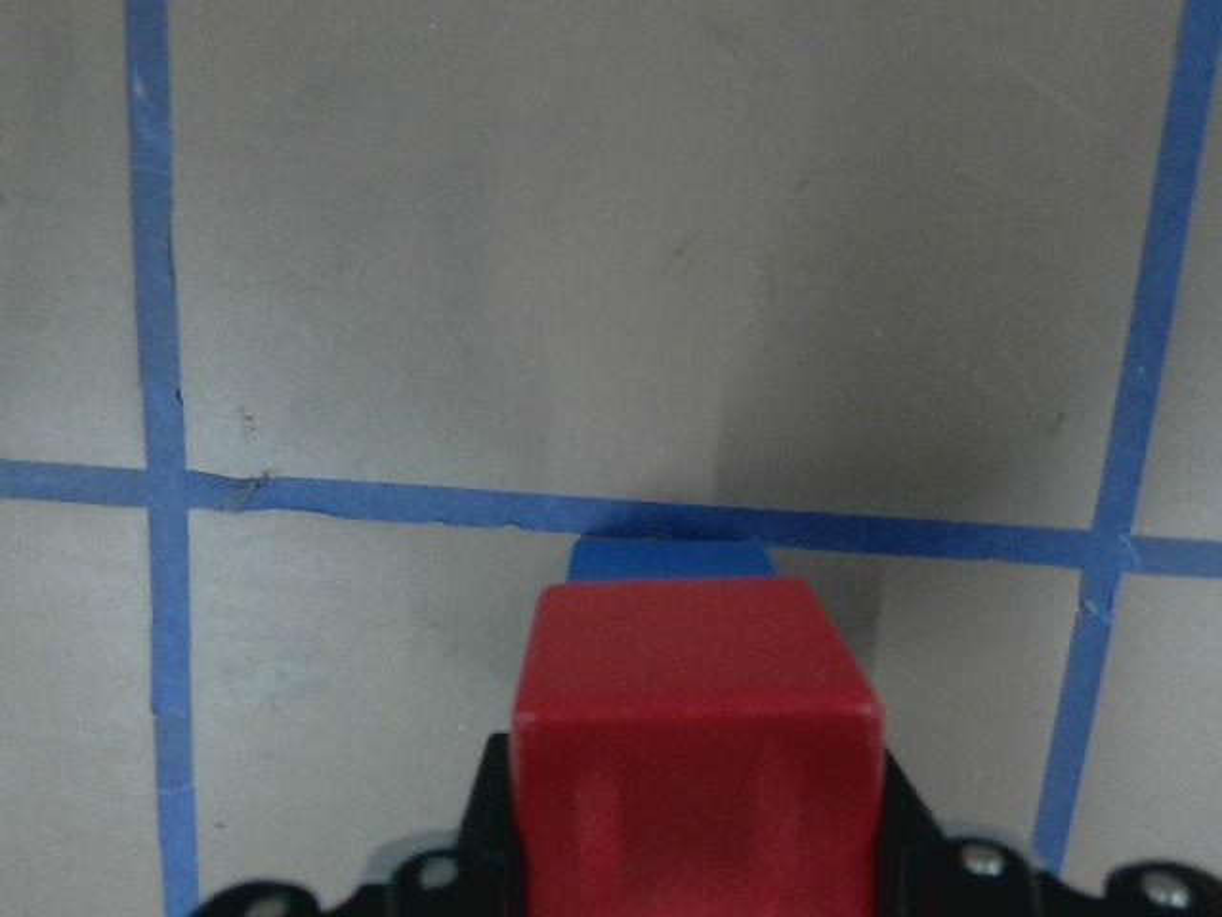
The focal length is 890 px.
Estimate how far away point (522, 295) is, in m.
0.212
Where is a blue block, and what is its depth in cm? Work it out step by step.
Position in the image: (671, 560)
Edges: (569, 559), (770, 559)
Size in the image = 770 − 569 = 201 px
Real size ≈ 4.8 cm
Distance from the camera = focal length × real size ÷ size in the image = 890 × 4.8 ÷ 201 = 21.3 cm
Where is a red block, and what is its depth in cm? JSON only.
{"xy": [697, 726], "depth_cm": 12.2}
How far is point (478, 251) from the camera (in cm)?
21.0
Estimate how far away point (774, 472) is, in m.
0.220
